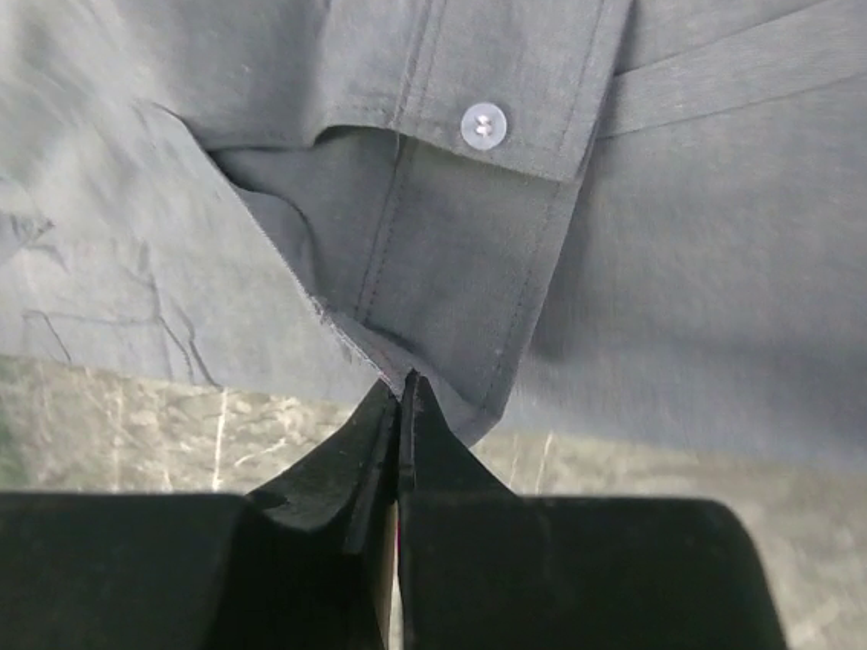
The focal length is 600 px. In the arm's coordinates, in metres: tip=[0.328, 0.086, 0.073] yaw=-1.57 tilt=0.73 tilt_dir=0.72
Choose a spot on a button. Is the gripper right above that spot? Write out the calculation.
Button: at (482, 124)
Where the gripper would land: (480, 331)
Gap right in the image ≈ -0.002 m
Gap up in the image ≈ 0.060 m
Image right, in the arm's axes = (cos(yaw), sin(yaw)) = (cos(-1.57), sin(-1.57)) = (0.001, -1.000)
Image up, in the arm's axes = (-sin(yaw), cos(yaw)) = (1.000, 0.001)
Move = gap right × image right + gap up × image up = -0.002 × (0.001, -1.000) + 0.060 × (1.000, 0.001) = (0.060, 0.002) m
Target = tip + move = (0.328, 0.086) + (0.060, 0.002) = (0.388, 0.088) m
Length of the move = √(0.060² + 0.002²) = 0.060 m
Lined up (within 0.02 m)? 0.060 ≥ 0.02, so no
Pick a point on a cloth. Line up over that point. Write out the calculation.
Cloth: at (204, 172)
Where the gripper would land: (480, 331)
Gap right in the image ≈ -0.115 m
Gap up in the image ≈ 0.041 m
Image right, in the arm's axes = (cos(yaw), sin(yaw)) = (cos(-1.57), sin(-1.57)) = (0.001, -1.000)
Image up, in the arm's axes = (-sin(yaw), cos(yaw)) = (1.000, 0.001)
Move = gap right × image right + gap up × image up = -0.115 × (0.001, -1.000) + 0.041 × (1.000, 0.001) = (0.041, 0.115) m
Target = tip + move = (0.328, 0.086) + (0.041, 0.115) = (0.369, 0.201) m
Length of the move = √(0.041² + 0.115²) = 0.122 m
Lined up already (within 0.02 m)? 0.122 ≥ 0.02, so no
